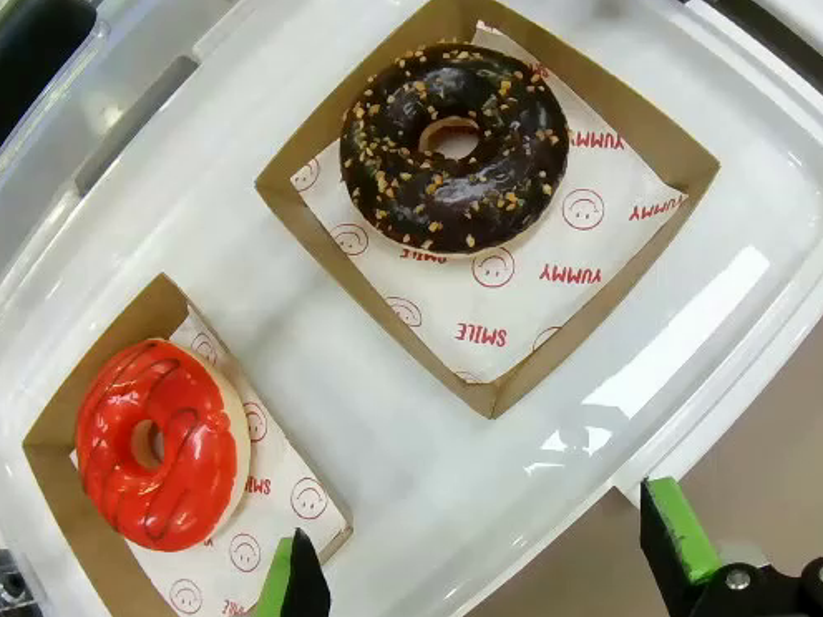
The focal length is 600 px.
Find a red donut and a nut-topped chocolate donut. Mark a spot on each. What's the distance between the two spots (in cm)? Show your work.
Red donut: pixel (168, 505), depth ≈ 22.5 cm
Nut-topped chocolate donut: pixel (433, 201), depth ≈ 22.6 cm
Difference across the image ≈ 16.1 cm
Depth difference = 22.6 - 22.5 = 0.1 cm
Distance = √(difference across the image² + depth difference²) = √(16.1² + 0.1²) = 16.1 cm
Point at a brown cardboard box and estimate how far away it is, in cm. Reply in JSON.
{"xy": [687, 168], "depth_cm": 23.2}
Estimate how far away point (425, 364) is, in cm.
24.1
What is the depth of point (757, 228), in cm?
22.9
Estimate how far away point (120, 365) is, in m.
0.247
